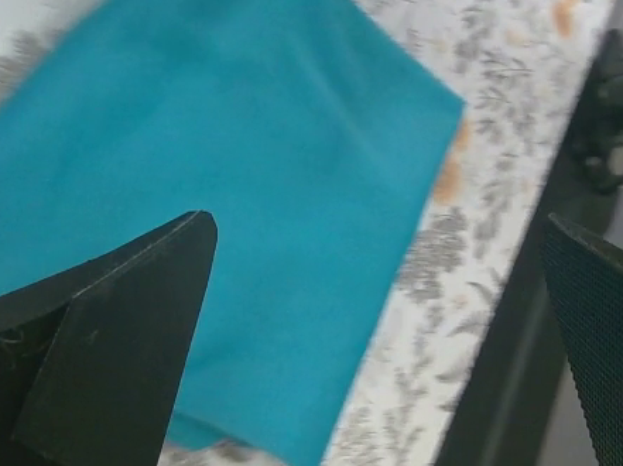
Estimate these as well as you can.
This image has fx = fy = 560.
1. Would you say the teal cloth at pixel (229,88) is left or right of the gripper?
left
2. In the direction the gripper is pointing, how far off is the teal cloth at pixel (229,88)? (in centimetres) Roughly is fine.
11
